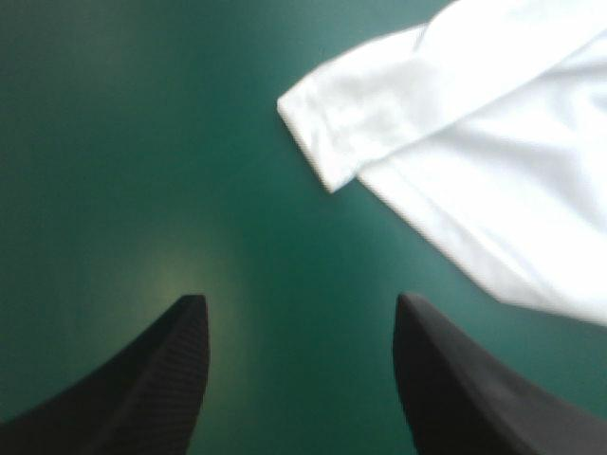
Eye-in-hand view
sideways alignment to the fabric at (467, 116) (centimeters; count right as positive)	9.2
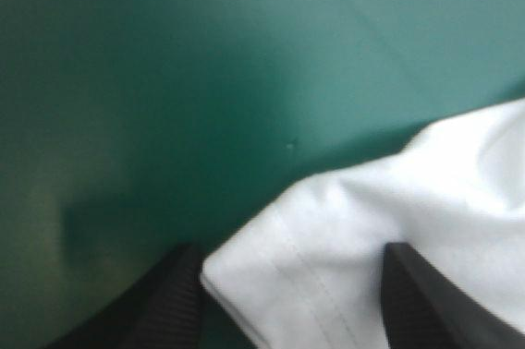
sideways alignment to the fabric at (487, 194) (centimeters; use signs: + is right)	4.8
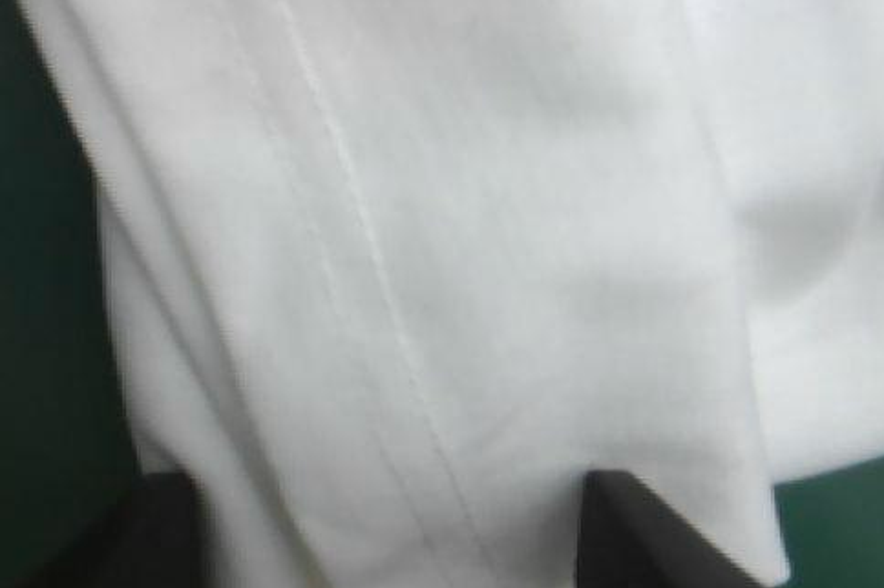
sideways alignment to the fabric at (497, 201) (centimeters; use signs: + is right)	1.2
